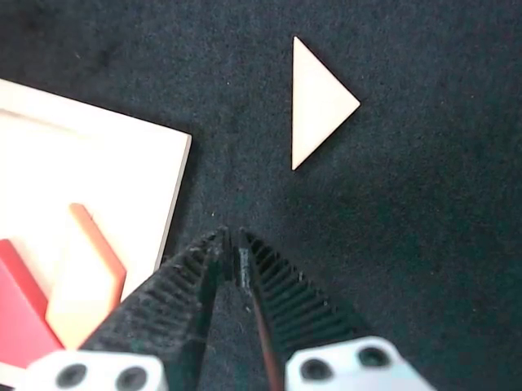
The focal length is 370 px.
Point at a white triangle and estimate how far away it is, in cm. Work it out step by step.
Position in the image: (319, 102)
Opposite edges: (292, 103), (360, 104)
Span in the image = √((360 - 292)² + (104 - 103)²) = 68 px
Actual span ≈ 2.5 cm
Distance = focal length × actual span / span in the image = 370 × 2.5 / 68 = 13.6 cm
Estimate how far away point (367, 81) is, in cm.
14.4
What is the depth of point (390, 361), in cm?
7.6
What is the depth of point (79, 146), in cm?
14.8
